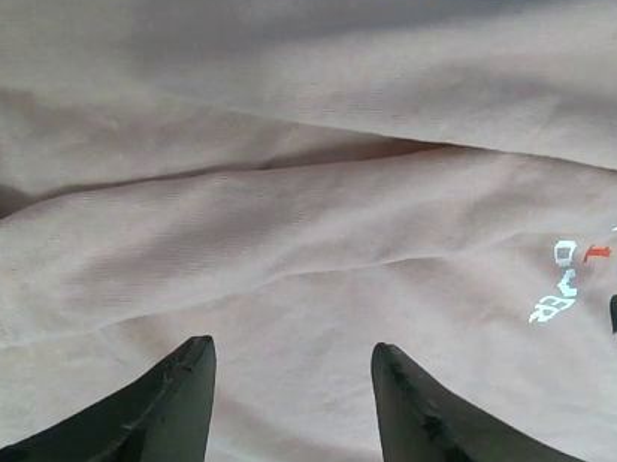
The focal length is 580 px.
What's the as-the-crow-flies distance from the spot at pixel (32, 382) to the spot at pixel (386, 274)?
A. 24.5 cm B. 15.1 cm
B
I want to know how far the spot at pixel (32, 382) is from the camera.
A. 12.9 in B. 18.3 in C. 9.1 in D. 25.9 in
C
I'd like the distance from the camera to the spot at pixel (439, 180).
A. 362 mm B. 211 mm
B
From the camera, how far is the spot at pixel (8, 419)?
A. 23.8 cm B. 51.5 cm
A
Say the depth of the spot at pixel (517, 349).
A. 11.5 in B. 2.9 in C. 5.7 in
A
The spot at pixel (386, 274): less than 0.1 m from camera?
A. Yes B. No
B
